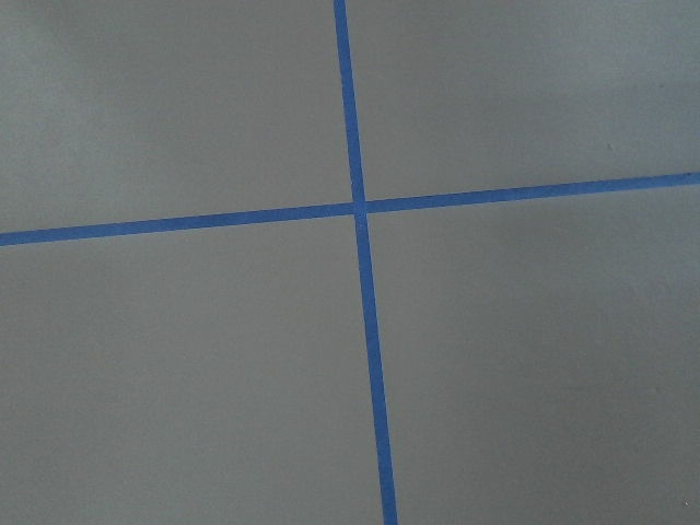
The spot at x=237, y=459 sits 0.369 m from the camera.
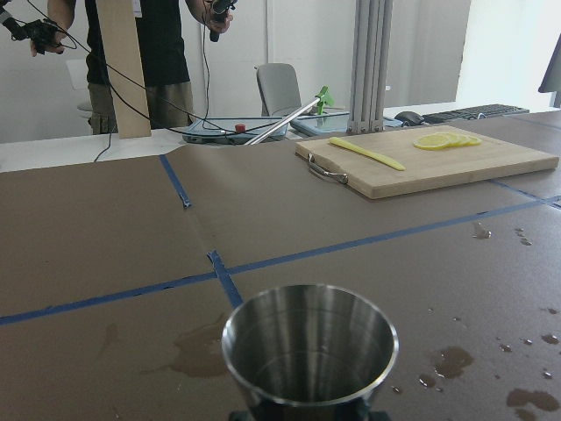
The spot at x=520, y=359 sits 0.260 m from the camera.
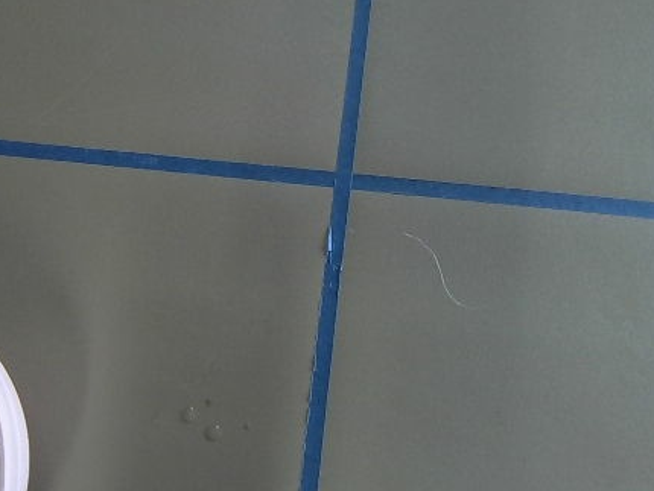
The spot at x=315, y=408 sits 0.406 m from the camera.
